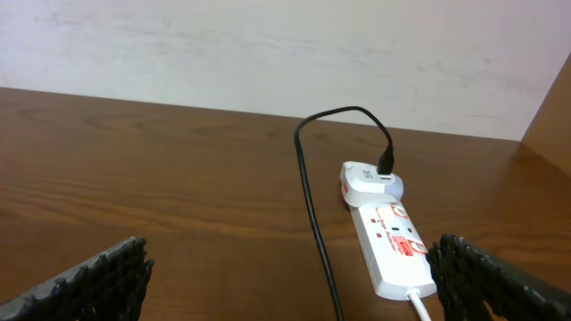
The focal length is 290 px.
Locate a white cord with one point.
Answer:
(419, 306)

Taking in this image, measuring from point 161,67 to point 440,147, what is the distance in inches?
22.86

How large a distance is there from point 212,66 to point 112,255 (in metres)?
0.542

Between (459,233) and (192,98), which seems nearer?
(459,233)

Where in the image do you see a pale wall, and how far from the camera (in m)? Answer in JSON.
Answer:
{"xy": [268, 45], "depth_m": 0.553}

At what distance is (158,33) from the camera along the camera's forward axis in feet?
1.761

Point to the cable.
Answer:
[309,198]

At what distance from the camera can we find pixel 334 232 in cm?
34.2

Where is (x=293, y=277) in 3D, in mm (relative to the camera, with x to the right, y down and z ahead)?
(10, 115, 280)

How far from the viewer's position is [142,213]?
333 millimetres

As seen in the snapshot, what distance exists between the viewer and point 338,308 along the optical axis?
25.9 cm

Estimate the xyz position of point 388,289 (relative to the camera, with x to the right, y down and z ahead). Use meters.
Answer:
(0.099, 0.123, 0.271)

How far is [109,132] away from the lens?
0.488 m

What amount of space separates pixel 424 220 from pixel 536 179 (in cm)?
29.7

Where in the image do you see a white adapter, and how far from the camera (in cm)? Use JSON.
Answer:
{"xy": [370, 181], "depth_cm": 34.8}

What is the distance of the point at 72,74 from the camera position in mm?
571

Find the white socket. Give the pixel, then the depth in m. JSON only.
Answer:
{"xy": [390, 240], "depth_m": 0.309}

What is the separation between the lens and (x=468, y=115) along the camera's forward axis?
63.0 cm

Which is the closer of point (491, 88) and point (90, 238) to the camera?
point (90, 238)

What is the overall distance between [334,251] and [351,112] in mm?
379

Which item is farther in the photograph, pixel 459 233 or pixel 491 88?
pixel 491 88

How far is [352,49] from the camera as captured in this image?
22.00 inches
